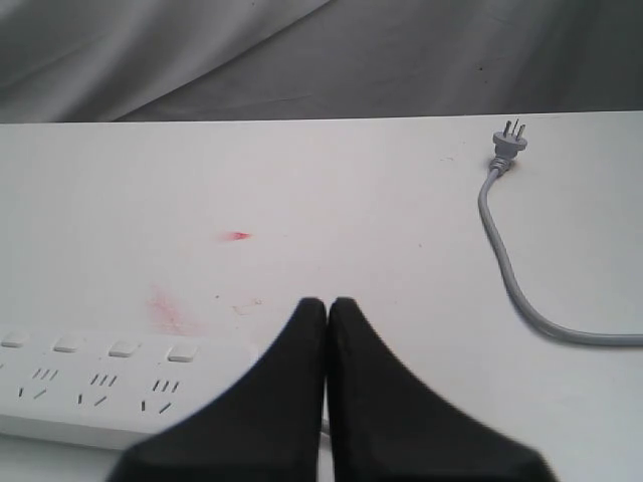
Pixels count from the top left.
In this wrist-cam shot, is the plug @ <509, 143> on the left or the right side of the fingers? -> right
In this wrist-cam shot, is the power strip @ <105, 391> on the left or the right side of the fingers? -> left
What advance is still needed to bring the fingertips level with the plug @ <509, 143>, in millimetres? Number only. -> 399
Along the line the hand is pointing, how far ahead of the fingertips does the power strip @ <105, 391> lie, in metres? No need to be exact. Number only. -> 0.15
